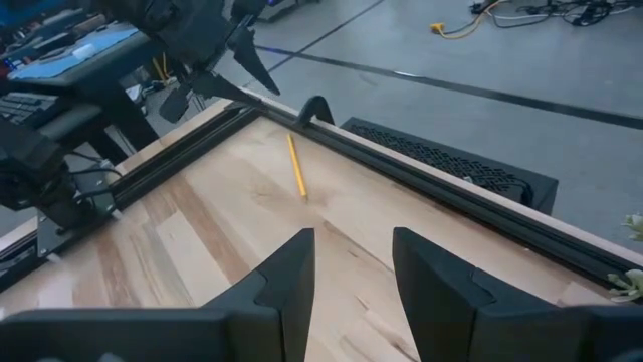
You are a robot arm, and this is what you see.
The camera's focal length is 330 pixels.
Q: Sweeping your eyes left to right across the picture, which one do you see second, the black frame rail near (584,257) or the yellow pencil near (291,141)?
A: the black frame rail
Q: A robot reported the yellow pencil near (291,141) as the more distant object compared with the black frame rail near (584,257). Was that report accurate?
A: yes
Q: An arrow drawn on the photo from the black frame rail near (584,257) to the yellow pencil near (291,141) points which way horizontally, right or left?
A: left
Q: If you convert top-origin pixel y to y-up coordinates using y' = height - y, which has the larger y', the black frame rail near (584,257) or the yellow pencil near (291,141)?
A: the yellow pencil
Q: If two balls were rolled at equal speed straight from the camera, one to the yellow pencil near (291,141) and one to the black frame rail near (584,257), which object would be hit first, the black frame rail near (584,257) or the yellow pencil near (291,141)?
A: the black frame rail
